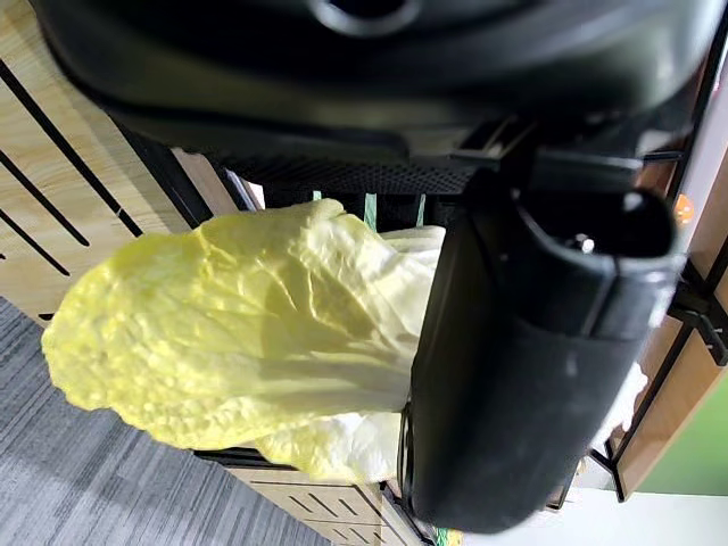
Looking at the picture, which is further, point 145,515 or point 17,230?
point 145,515

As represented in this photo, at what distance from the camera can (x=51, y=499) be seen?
2.227 feet

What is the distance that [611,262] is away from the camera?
0.143ft

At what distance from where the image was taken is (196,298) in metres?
0.107

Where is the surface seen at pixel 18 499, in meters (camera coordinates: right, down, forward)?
(-0.675, 0.408, 0.627)

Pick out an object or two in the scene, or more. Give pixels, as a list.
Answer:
- loose yellow leaves (228, 331)

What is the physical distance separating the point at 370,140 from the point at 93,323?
0.358 feet

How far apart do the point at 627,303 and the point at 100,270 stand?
5.49 inches

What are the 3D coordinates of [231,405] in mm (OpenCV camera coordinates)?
(-48, 40, 112)

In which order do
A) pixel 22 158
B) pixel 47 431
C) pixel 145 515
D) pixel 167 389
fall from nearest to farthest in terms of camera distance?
pixel 167 389 → pixel 22 158 → pixel 47 431 → pixel 145 515

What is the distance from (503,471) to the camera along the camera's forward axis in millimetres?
63

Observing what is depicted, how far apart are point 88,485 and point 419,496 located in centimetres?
100.4

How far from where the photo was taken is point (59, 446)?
27.66 inches

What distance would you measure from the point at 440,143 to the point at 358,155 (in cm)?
1.5

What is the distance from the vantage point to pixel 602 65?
0.040 m

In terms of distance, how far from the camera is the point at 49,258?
0.464 meters

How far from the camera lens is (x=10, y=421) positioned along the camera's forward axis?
2.073 feet

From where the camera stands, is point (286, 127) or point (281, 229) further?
point (281, 229)
